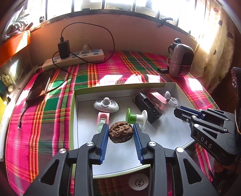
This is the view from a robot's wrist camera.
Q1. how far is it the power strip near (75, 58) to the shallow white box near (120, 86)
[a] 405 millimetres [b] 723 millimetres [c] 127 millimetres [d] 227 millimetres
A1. d

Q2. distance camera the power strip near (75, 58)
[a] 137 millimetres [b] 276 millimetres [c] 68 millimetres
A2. b

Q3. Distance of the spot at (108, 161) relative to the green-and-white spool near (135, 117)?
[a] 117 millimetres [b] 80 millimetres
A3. b

